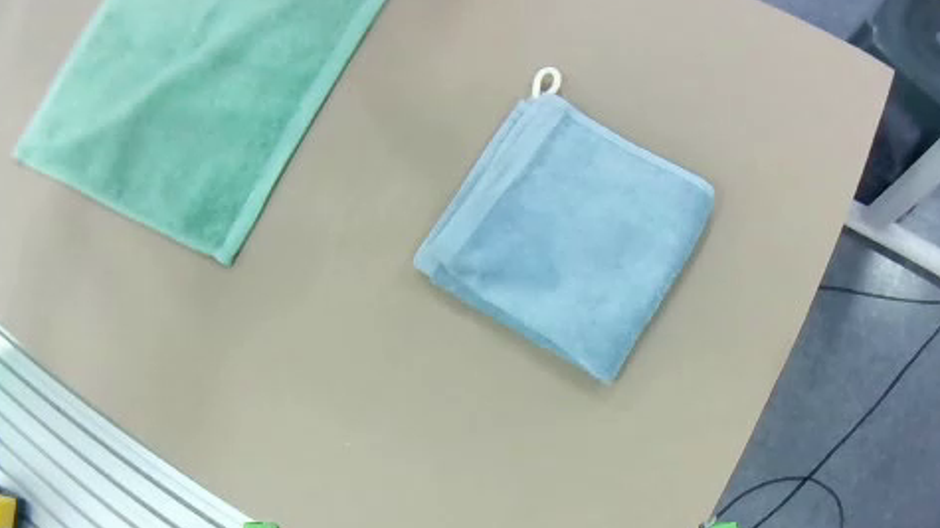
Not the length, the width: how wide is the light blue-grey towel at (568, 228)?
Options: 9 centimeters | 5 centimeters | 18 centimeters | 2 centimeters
18 centimeters
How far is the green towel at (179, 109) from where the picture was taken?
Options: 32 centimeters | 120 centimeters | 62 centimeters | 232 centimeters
62 centimeters
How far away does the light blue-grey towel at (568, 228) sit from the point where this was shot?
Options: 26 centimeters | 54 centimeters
54 centimeters
